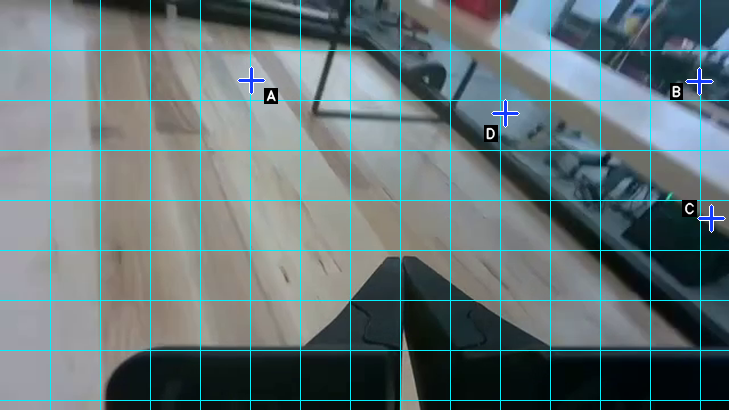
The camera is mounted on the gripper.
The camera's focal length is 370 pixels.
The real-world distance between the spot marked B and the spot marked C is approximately 3272 millimeters.
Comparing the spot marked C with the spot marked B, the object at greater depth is the spot marked B.
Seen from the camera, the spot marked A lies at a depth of 417 millimeters.
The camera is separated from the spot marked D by 3443 millimeters.
